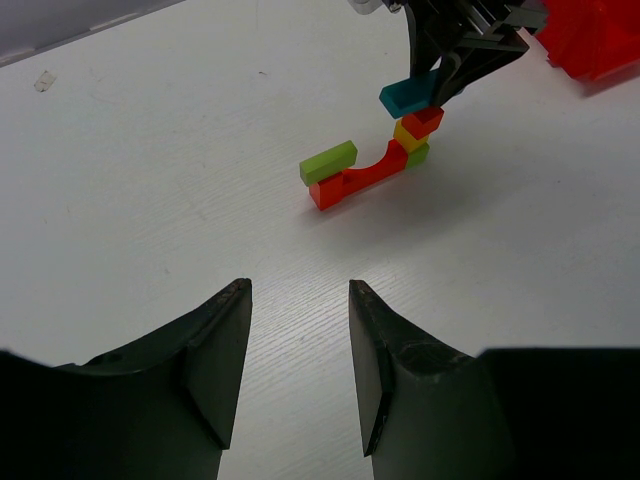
Give me the side offset to the lime-green block seen at (330, 162), measured from the fingertips. (Unit: mm) No need to be exact.

right 19

Give the depth of the lime-green block seen at (330, 162) relative to the camera. (Unit: mm) No need to be exact. Just the number.

332

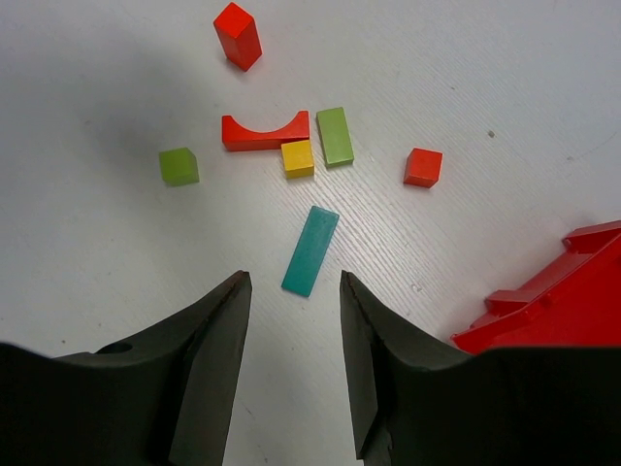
Give me the side offset to the teal bar seen at (320, 225), measured from the fingertips. (Unit: mm) No need to be exact.

right 14

Give the depth of the orange-red cube seen at (423, 165) relative to the camera. (Unit: mm) No need to be exact. Just the number.

319

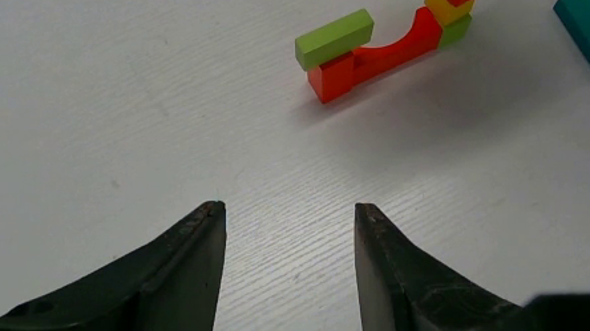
Give me the side offset to the lime-green block seen at (347, 33), measured from the fingertips. (Unit: mm) No need to be exact.

right 30

Give the depth of the lime-green block seen at (347, 33) relative to the camera. (Unit: mm) No need to be exact. Just the number.

324

